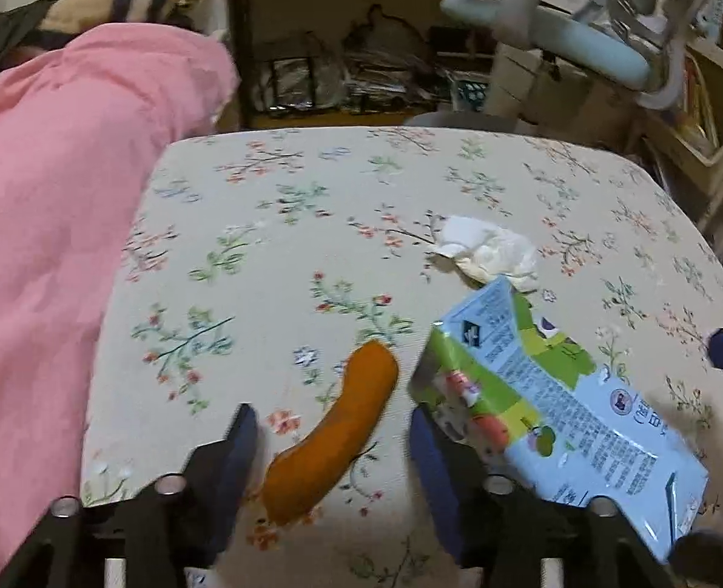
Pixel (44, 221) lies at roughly 157 millimeters from the camera.
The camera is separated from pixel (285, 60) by 1082 millimeters.
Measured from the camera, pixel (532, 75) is 898 millimeters away.
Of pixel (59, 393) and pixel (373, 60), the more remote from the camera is pixel (373, 60).
